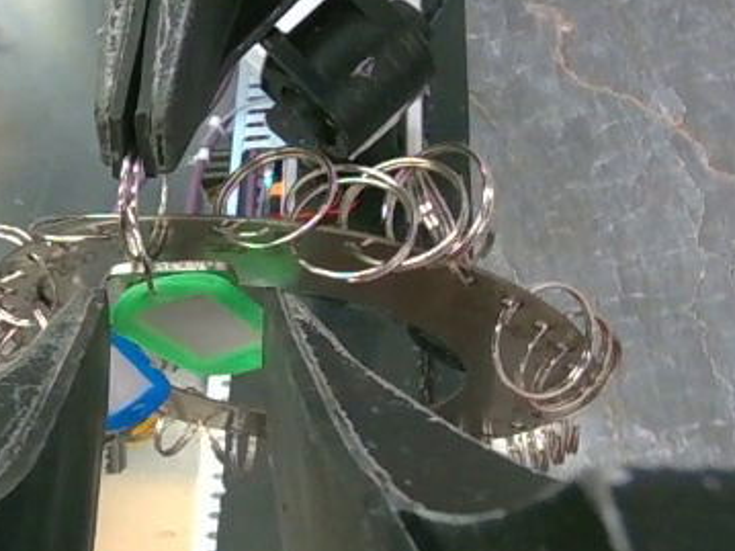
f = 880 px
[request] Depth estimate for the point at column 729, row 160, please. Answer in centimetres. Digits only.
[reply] 55.9
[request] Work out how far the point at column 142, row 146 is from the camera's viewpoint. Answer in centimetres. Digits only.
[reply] 13.6
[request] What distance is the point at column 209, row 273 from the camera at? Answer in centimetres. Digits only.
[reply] 15.1
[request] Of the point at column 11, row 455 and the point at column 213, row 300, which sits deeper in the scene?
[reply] point at column 213, row 300
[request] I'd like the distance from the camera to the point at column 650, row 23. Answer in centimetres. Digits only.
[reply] 60.2
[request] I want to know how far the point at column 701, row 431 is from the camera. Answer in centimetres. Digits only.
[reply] 50.3
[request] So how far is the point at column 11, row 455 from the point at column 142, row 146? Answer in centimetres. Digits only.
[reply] 6.8
